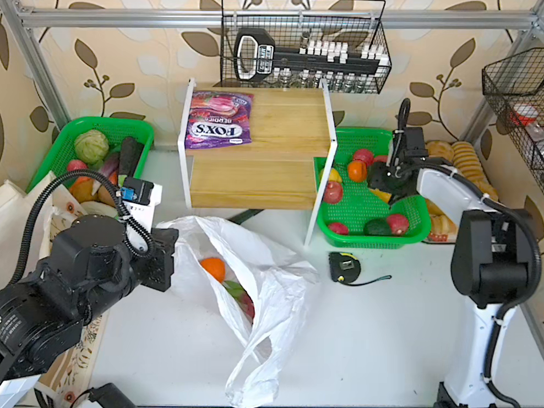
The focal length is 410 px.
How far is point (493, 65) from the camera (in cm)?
85.4
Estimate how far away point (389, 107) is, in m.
1.142
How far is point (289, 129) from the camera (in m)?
0.800
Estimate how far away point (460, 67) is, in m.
1.041
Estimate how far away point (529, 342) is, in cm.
86.9
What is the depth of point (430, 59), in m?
1.029
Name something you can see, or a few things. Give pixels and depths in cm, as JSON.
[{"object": "plastic bottle red cap", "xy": [525, 115], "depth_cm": 81.9}, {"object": "white wooden two-tier shelf", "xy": [238, 148], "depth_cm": 76.8}, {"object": "purple Fox's candy bag", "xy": [215, 118], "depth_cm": 78.8}]
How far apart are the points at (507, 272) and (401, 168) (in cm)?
28.0
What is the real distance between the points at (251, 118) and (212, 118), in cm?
8.7
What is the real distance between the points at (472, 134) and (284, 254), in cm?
70.9
